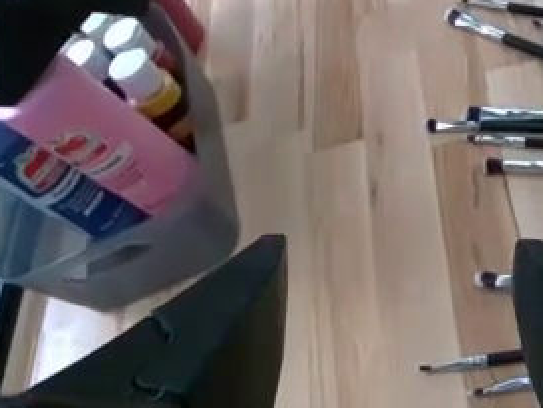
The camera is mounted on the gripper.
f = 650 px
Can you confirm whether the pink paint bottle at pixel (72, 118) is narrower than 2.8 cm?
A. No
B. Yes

A

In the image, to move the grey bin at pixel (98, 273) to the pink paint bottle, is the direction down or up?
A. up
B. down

A

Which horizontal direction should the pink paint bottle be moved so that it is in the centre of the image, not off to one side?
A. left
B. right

B

